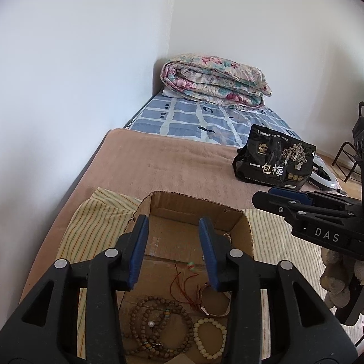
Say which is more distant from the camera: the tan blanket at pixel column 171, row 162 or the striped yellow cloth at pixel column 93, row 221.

The tan blanket

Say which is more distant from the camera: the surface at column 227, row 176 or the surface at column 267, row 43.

The surface at column 267, row 43

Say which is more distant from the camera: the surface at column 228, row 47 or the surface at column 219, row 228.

The surface at column 228, row 47

